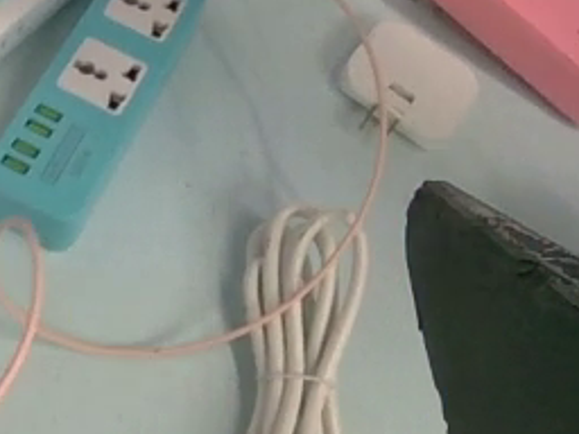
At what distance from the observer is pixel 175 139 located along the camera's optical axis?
0.482 metres

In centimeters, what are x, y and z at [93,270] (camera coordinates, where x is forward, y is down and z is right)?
(43.8, 2.4, -8.9)

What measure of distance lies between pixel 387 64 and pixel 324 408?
0.631ft

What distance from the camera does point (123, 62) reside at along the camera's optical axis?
45.6 centimetres

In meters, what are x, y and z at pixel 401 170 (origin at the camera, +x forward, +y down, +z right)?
(0.517, -0.025, 0.055)

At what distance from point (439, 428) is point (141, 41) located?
0.729 ft

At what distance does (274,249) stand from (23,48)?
164mm

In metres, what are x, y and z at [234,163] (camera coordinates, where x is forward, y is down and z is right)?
(0.487, -0.027, -0.029)

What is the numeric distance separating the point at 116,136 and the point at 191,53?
9.1 centimetres

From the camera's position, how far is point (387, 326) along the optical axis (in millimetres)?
473

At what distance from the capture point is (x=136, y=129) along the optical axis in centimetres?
46.5

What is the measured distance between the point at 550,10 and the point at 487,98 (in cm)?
5.8

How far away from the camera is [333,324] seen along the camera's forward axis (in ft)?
1.447

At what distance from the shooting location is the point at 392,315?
1.562ft

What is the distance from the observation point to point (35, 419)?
40.1 centimetres

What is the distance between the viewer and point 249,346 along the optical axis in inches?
17.61

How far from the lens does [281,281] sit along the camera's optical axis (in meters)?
0.443
